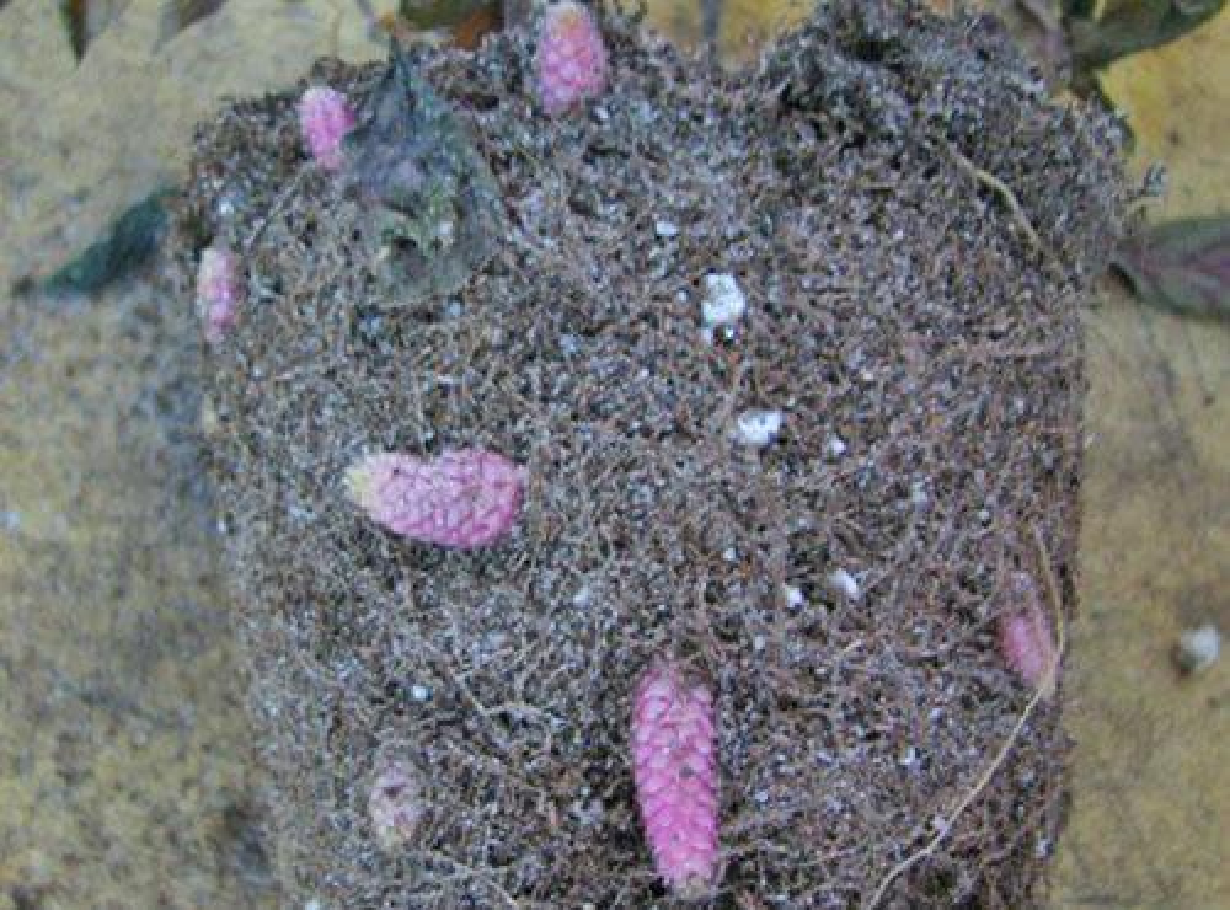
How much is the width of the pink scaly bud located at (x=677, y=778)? approximately 0.008 m
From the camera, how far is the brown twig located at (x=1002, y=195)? approximately 0.260 m
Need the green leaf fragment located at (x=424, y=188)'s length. approximately 0.023 m
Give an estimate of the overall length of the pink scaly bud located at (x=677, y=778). approximately 0.023 m
